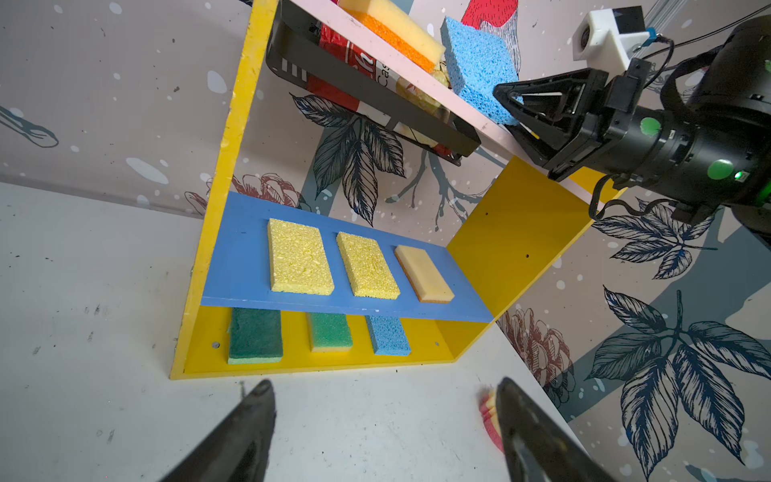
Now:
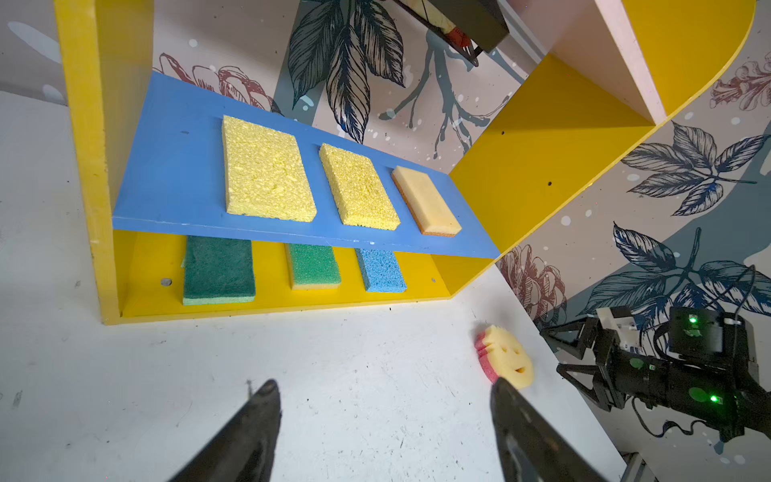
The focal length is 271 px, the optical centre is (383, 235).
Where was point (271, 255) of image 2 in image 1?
[295, 322]
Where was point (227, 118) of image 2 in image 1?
[272, 220]
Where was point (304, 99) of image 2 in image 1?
[324, 191]
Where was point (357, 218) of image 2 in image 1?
[365, 290]
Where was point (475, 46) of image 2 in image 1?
[455, 153]
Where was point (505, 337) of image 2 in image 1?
hidden
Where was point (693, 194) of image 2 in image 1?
[667, 260]
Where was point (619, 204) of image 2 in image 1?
[605, 269]
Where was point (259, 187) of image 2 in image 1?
[294, 270]
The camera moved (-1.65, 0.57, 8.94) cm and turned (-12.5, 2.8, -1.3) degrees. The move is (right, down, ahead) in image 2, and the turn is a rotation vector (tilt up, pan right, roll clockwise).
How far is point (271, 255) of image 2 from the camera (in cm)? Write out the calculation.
Match in image 1: (295, 322)
Lens distortion: small
With the camera's turn undone = (295, 322) rotated by (12.5, -2.8, 1.3) degrees = (283, 259)
Disparity in x = 283 - 271 = 12 px
Pixels from centre = 283 - 383 = -100 px
Depth = (focal length * move right - pixels from centre * move ahead) / disparity = (271 * (-1.65) - (-100) * 8.94) / 12 = (-447.15 - (-894)) / 12 = 446.85 / 12 = 37.2 cm
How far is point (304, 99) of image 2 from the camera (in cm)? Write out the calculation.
Match in image 1: (324, 191)
Lens distortion: small, but non-square pixels can throw off triangulation
Depth by eye ≈ 53.9 cm
